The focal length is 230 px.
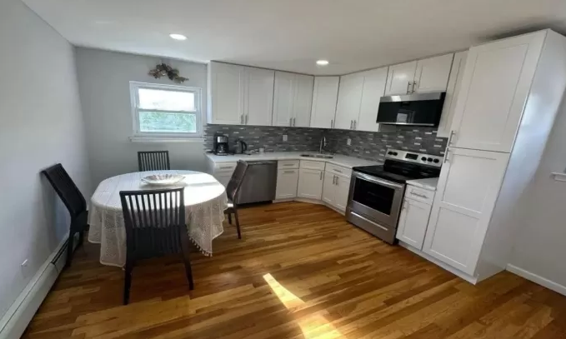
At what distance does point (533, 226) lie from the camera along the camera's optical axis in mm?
2360

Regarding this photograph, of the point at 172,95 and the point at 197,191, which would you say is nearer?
the point at 197,191

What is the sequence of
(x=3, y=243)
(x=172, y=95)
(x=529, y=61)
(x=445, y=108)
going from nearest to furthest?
1. (x=3, y=243)
2. (x=529, y=61)
3. (x=445, y=108)
4. (x=172, y=95)

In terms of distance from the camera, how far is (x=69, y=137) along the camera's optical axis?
2623mm

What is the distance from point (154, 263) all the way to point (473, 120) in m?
3.28

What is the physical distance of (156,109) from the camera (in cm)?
350

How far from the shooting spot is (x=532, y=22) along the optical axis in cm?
169

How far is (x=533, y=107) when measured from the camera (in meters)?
1.89

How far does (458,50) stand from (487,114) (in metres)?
0.84

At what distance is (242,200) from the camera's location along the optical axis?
3731 mm

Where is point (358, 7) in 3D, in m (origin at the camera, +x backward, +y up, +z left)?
(-1.60, 1.12, -0.53)

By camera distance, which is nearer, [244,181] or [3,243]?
[3,243]

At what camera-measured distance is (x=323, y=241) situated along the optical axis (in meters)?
2.90

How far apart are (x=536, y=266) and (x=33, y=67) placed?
495 centimetres

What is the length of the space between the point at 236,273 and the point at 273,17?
2.25 m

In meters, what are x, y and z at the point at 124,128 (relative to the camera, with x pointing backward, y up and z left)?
(-3.36, 0.59, 2.30)

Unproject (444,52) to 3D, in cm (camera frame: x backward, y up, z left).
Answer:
(-251, 126, -175)

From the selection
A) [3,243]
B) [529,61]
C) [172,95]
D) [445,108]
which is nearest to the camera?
[3,243]

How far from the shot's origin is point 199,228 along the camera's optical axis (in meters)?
2.06

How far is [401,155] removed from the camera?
327cm

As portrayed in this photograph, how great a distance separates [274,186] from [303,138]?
49.9 inches

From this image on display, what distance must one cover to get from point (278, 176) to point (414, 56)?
2.45 metres

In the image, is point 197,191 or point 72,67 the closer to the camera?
point 197,191
